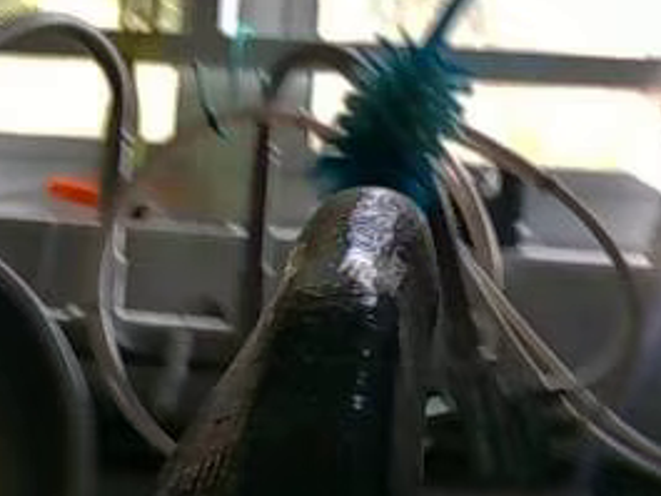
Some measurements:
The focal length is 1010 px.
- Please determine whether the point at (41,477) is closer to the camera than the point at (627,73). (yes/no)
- Yes
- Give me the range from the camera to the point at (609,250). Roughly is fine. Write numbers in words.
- Fifty centimetres
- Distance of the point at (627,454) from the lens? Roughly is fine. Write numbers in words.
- Fifty-three centimetres
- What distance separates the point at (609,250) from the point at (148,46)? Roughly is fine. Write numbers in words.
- Thirty-five centimetres
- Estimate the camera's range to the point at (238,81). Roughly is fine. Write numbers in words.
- Sixty-six centimetres
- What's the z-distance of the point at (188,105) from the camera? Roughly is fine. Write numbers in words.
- Sixty-seven centimetres
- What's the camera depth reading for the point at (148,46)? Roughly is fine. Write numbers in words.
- Sixty-nine centimetres
